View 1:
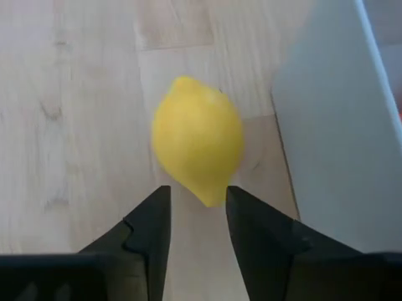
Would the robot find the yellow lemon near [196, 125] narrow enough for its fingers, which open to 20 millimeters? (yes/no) no
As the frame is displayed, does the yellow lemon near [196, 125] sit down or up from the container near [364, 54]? down
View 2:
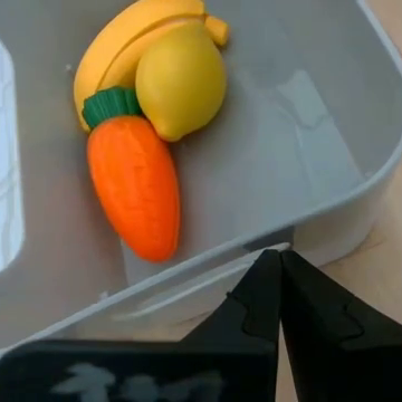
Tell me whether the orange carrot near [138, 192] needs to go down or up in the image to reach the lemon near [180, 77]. up
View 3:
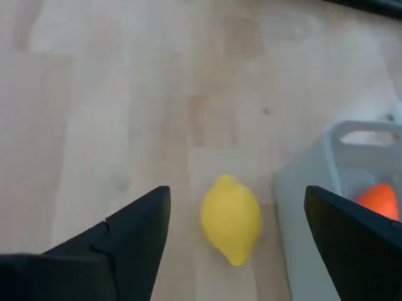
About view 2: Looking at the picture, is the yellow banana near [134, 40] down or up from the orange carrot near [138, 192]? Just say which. up
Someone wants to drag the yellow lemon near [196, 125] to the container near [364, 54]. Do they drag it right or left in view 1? right
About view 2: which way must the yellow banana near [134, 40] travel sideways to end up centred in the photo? right
